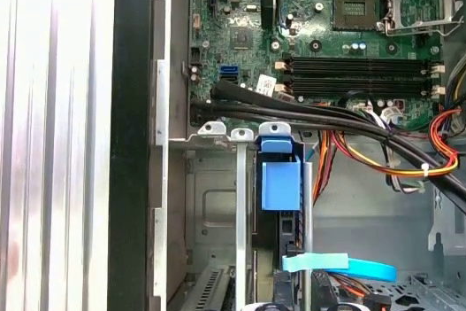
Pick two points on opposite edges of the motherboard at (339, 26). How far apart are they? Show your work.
Real span ≈ 24.0 cm
Endpoints: (191, 22), (445, 29)
Span in pixels = √((445 − 191)² + (29 − 22)²) = 254 px
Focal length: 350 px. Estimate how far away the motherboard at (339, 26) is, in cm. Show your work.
Depth = focal length × real span / span in pixels = 350 × 24.0 / 254 = 33.1 cm
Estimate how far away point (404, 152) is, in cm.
27.1
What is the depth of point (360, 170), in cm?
35.5
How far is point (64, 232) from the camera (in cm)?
33.8
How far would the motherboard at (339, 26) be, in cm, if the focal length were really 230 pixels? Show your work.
Depth = focal length × real span / span in pixels = 230 × 24.0 / 254 = 21.7 cm
